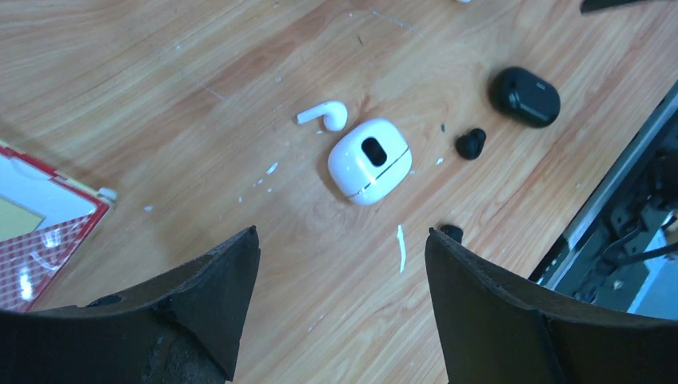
Input: To pick up the white charging case at [370, 156], how wide is it across? [centimeters]
Output: around 5 centimeters
Input: To grasp the small black oval case at [524, 96], what opening width is needed? [centimeters]
Output: around 4 centimeters
Input: Depth-wise, the glossy white stemmed earbud at [330, 110] or the small black oval case at [524, 96]: which comes first?
Output: the glossy white stemmed earbud
Input: Along the viewing direction, how far away is the white charging case at [370, 156]? [centimeters]
Output: around 21 centimeters
